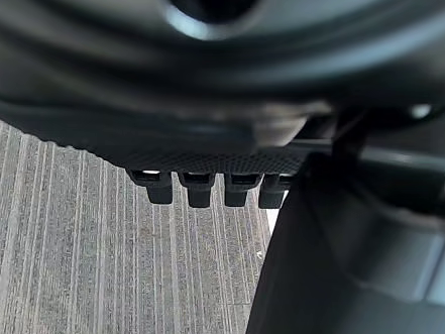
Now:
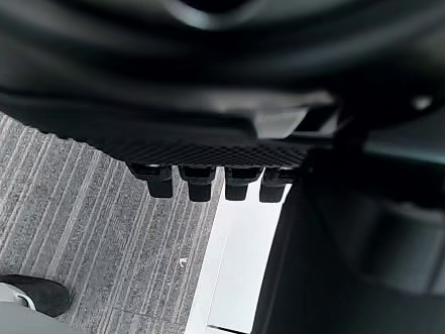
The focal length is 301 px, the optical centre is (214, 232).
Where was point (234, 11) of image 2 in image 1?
on the gripper
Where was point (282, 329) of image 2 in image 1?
on the gripper
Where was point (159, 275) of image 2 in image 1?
[248, 270]
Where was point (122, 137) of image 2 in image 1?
on the gripper
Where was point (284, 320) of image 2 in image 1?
on the gripper
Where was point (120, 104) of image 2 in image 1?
on the gripper
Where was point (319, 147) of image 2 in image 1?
on the gripper
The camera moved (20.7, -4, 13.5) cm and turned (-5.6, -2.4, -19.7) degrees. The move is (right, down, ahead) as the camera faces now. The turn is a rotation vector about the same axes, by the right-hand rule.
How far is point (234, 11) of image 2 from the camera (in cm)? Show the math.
In image 1: it moves with the camera, so can't triangulate
Depth by eye ≈ 4.5 cm
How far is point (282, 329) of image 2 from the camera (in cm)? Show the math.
In image 1: it moves with the camera, so can't triangulate
Depth by eye ≈ 6.0 cm
